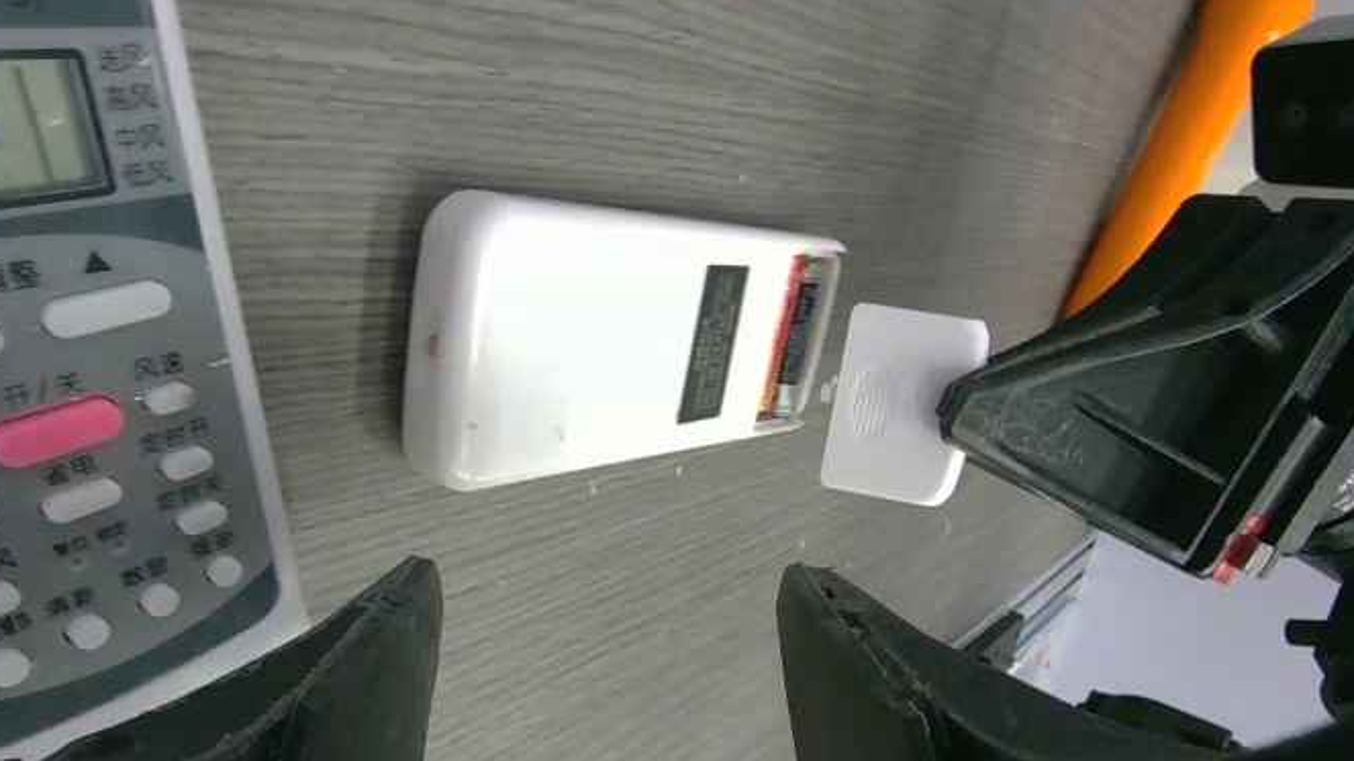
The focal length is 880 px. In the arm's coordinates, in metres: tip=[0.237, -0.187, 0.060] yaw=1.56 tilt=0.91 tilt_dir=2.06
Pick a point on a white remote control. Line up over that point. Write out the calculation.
White remote control: at (31, 519)
Where the gripper would land: (435, 483)
Gap right in the picture ≈ -0.070 m
Gap up in the picture ≈ 0.029 m, ignoring height (the point only appears below the landing spot because of the viewpoint)
Picture right, in the arm's axes = (cos(yaw), sin(yaw)) = (cos(1.56), sin(1.56)) = (0.011, 1.000)
Picture up, in the arm's axes = (-sin(yaw), cos(yaw)) = (-1.000, 0.011)
Move = gap right × picture right + gap up × picture up = -0.070 × (0.011, 1.000) + 0.029 × (-1.000, 0.011) = (-0.030, -0.070) m
Goal = tip + move = (0.237, -0.187) + (-0.030, -0.070) = (0.207, -0.257) m
Distance to move = √((-0.030)² + (-0.070)²) = 0.076 m
Already lined up (within 0.02 m)? 0.076 ≥ 0.02, so no
